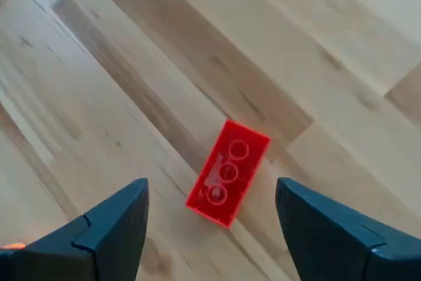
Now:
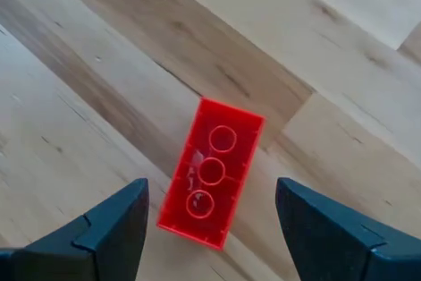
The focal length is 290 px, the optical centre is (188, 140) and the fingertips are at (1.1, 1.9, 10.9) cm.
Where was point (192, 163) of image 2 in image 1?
[215, 164]
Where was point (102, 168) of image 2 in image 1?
[148, 160]
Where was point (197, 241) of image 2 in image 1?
[212, 220]
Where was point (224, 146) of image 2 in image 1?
[239, 155]
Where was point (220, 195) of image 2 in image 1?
[232, 190]
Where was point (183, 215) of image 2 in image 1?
[204, 201]
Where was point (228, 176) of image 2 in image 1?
[239, 177]
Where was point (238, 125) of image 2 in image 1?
[251, 142]
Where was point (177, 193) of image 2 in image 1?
[201, 184]
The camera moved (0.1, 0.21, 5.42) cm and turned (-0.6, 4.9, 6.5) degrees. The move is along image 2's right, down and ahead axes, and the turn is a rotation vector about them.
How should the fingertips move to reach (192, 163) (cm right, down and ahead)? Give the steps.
Match in image 1: (215, 164)
Lens distortion: small
With the camera's turn undone = (215, 164) rotated by (0.6, -4.9, -6.5) degrees = (193, 159)
Disparity in y = 159 − 163 = -4 px, too small to triangulate
Estimated depth ≈ 13.6 cm
Right of the camera = (x − centre x) × depth ÷ focal length = (192 − 188) × 13.6 ÷ 290 = 0.2 cm
Down from the camera = (y − centre y) × depth ÷ focal length = (163 − 140) × 13.6 ÷ 290 = 1.1 cm
Offset = (right, down, depth) − fingertips = (0.2, 1.1, 13.6) − (1.1, 1.9, 10.9) = (-0.9, -0.8, 2.7) cm
Would closing now pinch that exact spot? no
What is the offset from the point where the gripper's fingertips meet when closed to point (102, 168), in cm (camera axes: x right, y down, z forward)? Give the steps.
Match in image 1: (148, 160)
Lens distortion: small
With the camera's turn undone = (148, 160) rotated by (0.6, -4.9, -6.5) degrees = (125, 163)
Disparity in x = 125 − 102 = 23 px
Pixels from centre = 125 − 188 = -63 px
Depth = (focal length × move right − pixels from centre × move ahead) ÷ disparity = (290 × 0.1 − (-63) × 5.42) ÷ 23 = (29 − (-341.46)) ÷ 23 = 370.46 ÷ 23 = 16.1 cm
Right of the camera = (x − centre x) × depth ÷ focal length = (102 − 188) × 16.1 ÷ 290 = -4.8 cm
Down from the camera = (y − centre y) × depth ÷ focal length = (168 − 140) × 16.1 ÷ 290 = 1.6 cm
Offset = (right, down, depth) − fingertips = (-4.8, 1.6, 16.1) − (1.1, 1.9, 10.9) = (-5.9, -0.3, 5.2) cm
Would closing now pinch that exact spot? no
